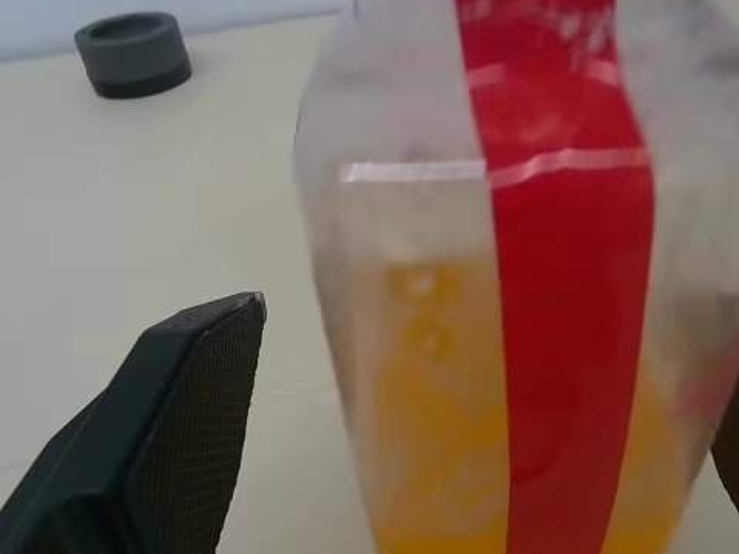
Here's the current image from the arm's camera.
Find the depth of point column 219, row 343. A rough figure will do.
~82 mm
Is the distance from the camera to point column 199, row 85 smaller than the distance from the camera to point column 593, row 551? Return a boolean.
False
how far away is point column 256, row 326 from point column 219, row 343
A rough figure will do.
~17 mm
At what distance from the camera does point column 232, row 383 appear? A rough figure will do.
~87 mm
